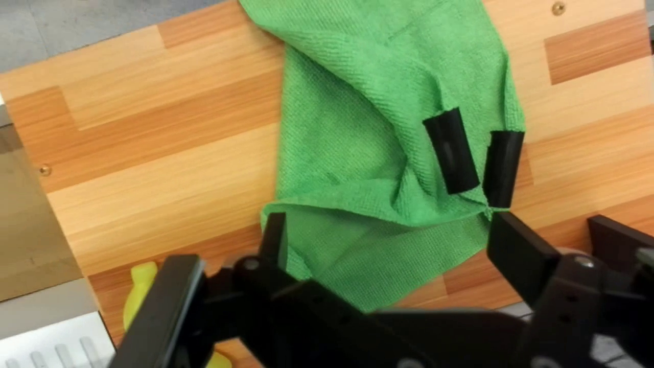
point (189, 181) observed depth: 0.248 metres.
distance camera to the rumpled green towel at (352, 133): 0.244 metres.
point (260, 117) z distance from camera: 0.242 metres.
